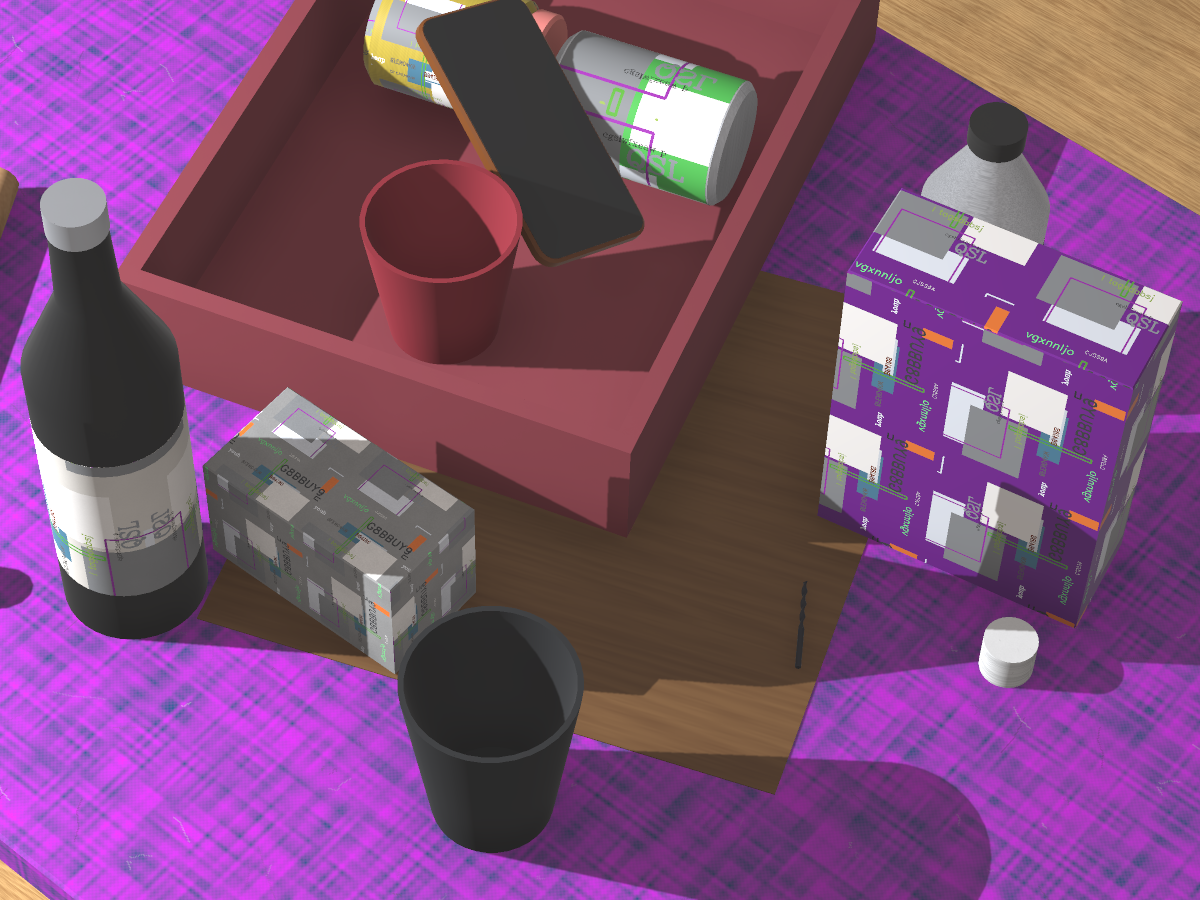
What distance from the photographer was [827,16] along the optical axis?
1951 mm

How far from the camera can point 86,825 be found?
163.1 cm

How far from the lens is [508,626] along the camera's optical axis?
1591 millimetres

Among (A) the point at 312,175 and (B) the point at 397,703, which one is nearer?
(B) the point at 397,703

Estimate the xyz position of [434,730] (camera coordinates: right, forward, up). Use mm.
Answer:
(-82, 1622, -140)

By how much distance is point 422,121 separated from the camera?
6.290 feet

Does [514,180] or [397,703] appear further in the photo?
[514,180]

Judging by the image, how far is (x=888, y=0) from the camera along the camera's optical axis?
3097mm

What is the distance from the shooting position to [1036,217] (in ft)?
5.539

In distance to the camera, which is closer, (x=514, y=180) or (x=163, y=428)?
(x=163, y=428)

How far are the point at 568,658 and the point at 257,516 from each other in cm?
19.8

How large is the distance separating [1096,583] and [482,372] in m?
0.357

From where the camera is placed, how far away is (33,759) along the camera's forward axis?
5.426 feet

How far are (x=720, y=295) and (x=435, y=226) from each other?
167 millimetres

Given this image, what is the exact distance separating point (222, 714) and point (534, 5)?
476 millimetres

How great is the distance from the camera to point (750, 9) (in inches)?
77.66

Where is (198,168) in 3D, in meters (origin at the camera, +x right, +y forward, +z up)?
(-0.221, 1.796, 0.155)
